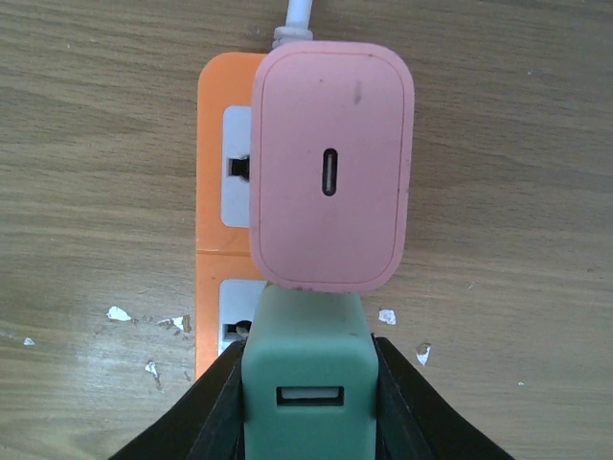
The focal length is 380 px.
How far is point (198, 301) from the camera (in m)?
0.111
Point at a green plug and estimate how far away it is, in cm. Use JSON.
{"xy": [308, 359], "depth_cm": 7.0}
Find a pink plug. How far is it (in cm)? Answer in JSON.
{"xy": [332, 182], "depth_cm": 6.2}
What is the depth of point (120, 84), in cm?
12.9
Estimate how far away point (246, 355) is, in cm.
7.2
